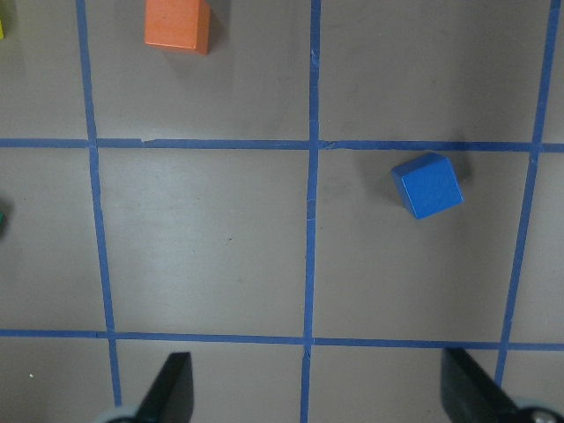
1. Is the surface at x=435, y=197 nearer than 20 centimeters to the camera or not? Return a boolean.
False
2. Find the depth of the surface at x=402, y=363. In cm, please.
Roughly 50.5 centimeters.
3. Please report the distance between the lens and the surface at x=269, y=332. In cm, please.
50.2 centimeters.
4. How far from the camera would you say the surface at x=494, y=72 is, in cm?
Around 42.1 centimeters.
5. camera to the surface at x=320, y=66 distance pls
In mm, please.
Somewhere near 426 millimeters.
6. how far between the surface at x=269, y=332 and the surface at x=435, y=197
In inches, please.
Roughly 10.0 inches.
